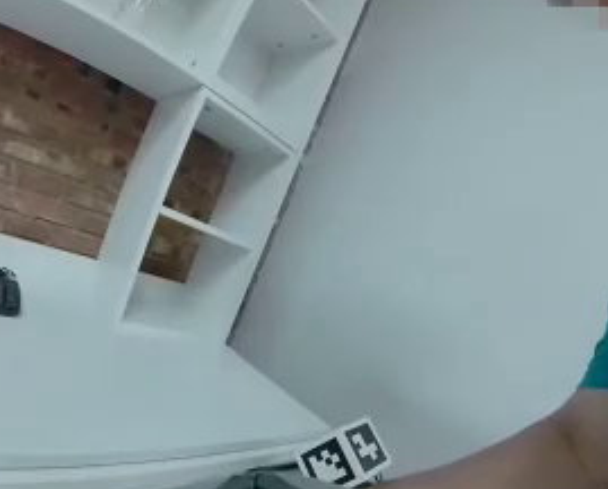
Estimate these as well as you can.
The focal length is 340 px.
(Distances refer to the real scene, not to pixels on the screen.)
### Straight-line distance, pixel 256,358 to pixel 480,159?
Somewhere around 36.2 in.

### Straight-line distance, pixel 412,157 to pixel 536,286?
Somewhere around 19.7 in.

### Straight-line distance, pixel 462,82 to pixel 170,290?
Somewhere around 41.7 in.

### Say whether pixel 170,290 is located less than 15 in from the camera that shot this. (yes/no)
no

### Pixel 480,159 nearer to the lens than pixel 401,150? (yes/no)
yes

### How far does pixel 412,157 lie from the point of view of this shot?
It's 40.5 in away.

### I need to know: is pixel 536,286 nearer the camera than pixel 256,358 is? (yes/no)
yes

